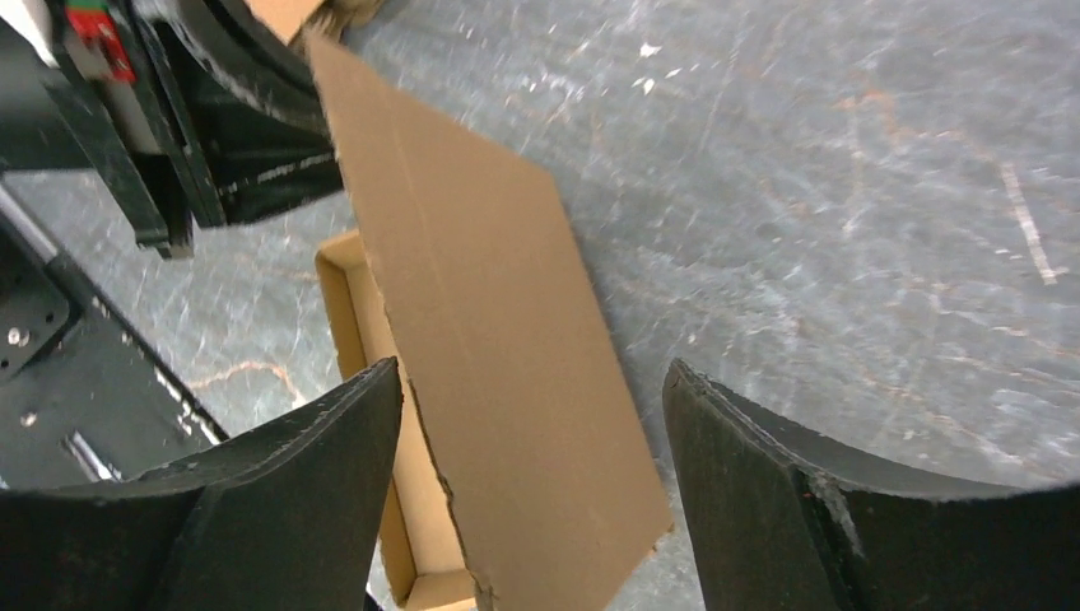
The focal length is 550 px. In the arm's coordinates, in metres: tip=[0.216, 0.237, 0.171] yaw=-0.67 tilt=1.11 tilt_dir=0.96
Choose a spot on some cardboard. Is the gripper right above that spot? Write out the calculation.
Cardboard: pixel (459, 287)
Where the gripper would land: (557, 387)
Gap right in the picture ~ -0.027 m
Gap up in the picture ~ 0.029 m
Picture right, in the arm's axes = (cos(yaw), sin(yaw)) = (cos(-0.67), sin(-0.67)) = (0.784, -0.621)
Picture up, in the arm's axes = (-sin(yaw), cos(yaw)) = (0.621, 0.784)
Move = gap right * picture right + gap up * picture up = -0.027 * (0.784, -0.621) + 0.029 * (0.621, 0.784) = (-0.003, 0.040) m
New position = tip + move = (0.216, 0.237) + (-0.003, 0.040) = (0.213, 0.277) m
Length of the move = sqrt((-0.003)**2 + 0.040**2) = 0.040 m
Lined up (within 0.02 m)? 0.040 >= 0.02, so no
